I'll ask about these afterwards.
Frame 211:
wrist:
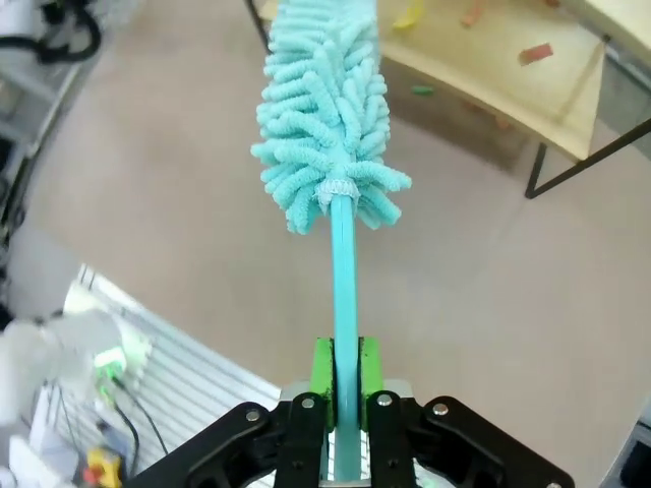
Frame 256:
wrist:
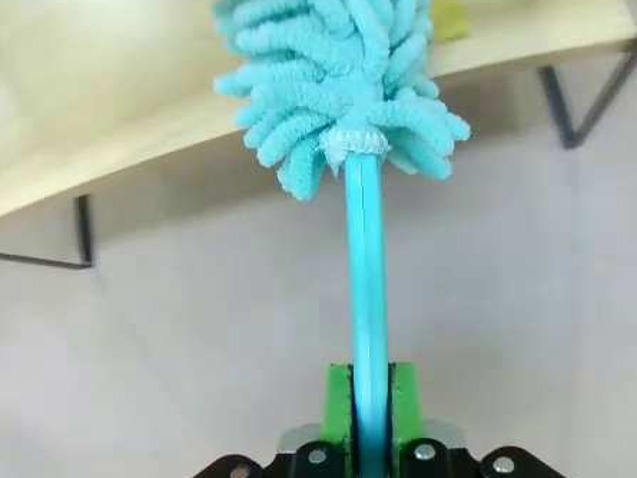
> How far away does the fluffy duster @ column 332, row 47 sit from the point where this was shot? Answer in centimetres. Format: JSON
{"estimate_cm": 14.2}
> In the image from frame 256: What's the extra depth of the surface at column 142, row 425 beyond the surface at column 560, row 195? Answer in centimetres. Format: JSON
{"estimate_cm": 8.5}
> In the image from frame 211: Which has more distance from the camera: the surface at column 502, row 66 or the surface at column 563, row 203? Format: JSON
{"estimate": "surface at column 563, row 203"}
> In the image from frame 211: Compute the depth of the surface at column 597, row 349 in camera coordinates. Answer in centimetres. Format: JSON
{"estimate_cm": 39.7}
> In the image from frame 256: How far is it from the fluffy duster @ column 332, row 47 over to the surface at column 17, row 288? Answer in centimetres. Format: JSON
{"estimate_cm": 46.9}
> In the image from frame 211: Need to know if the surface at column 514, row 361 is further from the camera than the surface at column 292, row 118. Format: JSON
{"estimate": true}
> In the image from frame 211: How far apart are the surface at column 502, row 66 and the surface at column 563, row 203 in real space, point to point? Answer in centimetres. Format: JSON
{"estimate_cm": 21.7}
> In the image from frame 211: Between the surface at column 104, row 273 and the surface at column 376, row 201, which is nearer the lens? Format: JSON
{"estimate": "surface at column 376, row 201"}
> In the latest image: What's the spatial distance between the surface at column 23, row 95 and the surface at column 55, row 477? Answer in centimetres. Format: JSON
{"estimate_cm": 36.8}
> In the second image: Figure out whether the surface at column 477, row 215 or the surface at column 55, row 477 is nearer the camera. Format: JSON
{"estimate": "surface at column 477, row 215"}
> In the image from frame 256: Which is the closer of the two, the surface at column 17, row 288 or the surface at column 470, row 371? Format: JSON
{"estimate": "surface at column 470, row 371"}
